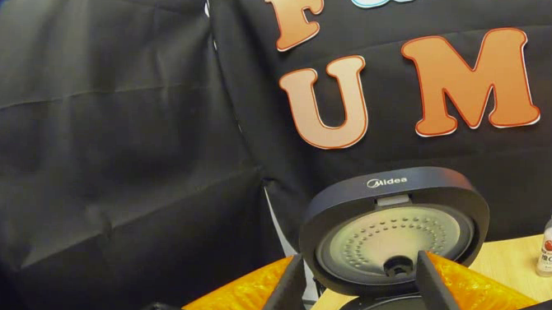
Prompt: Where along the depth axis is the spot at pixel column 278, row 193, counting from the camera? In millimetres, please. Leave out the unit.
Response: 1113

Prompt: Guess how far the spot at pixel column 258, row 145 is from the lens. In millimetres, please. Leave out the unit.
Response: 1080

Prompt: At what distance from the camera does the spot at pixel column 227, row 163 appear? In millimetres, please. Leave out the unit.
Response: 996

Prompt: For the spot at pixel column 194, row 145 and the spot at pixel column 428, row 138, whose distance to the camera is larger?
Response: spot at pixel column 194, row 145

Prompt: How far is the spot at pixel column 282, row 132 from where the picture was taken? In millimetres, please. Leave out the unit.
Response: 1033

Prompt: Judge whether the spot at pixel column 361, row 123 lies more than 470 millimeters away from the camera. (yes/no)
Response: Yes

